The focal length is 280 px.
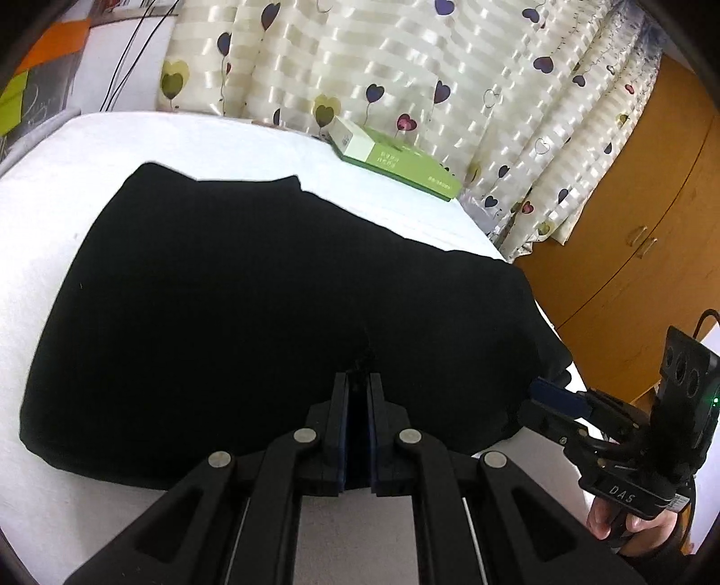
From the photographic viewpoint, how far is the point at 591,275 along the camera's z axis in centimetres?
68.7

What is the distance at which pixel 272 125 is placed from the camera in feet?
1.271

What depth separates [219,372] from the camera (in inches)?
4.18

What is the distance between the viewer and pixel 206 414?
0.312ft

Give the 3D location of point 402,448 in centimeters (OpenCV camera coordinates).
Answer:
(1.4, 4.1, 7.3)

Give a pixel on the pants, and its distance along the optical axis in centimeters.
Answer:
(270,293), 14.2 centimeters

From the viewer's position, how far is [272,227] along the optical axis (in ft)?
0.568

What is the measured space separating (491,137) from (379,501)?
2.644 ft

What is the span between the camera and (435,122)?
53.4cm

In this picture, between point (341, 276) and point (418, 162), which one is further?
point (418, 162)

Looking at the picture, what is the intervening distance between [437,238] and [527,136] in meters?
0.560

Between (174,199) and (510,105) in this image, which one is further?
(510,105)

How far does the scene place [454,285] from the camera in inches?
9.25

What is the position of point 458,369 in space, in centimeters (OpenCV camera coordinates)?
(6.8, 4.0, 17.2)

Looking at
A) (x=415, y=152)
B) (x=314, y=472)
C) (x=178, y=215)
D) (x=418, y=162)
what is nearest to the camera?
(x=314, y=472)

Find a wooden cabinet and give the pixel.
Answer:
[630, 225]

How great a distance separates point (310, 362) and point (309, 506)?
6.8 cm

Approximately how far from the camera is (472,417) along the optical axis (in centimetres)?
15.2

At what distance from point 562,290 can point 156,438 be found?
3.555 feet
